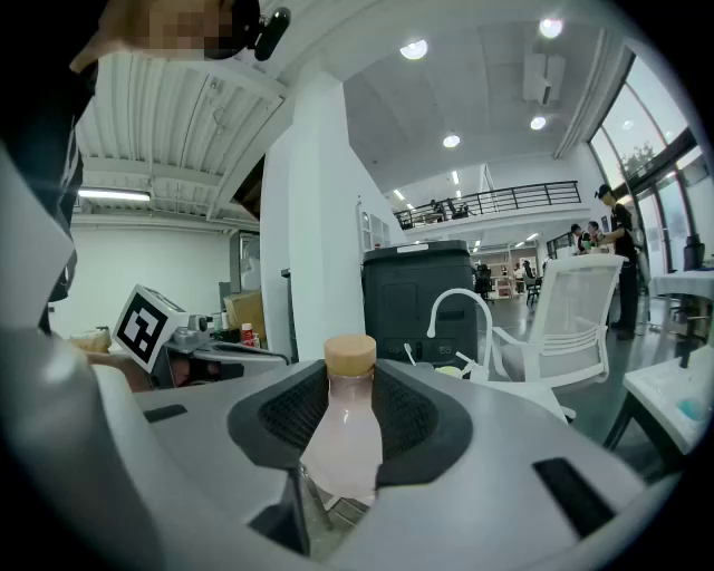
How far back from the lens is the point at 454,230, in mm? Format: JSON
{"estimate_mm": 4793}
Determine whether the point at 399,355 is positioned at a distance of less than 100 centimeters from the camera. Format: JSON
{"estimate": true}
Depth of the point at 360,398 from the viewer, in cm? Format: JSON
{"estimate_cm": 10.1}
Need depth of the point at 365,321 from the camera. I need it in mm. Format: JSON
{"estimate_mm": 846}
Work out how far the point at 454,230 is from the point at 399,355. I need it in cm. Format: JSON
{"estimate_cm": 536.3}
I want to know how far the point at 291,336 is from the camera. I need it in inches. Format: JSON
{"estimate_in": 51.8}
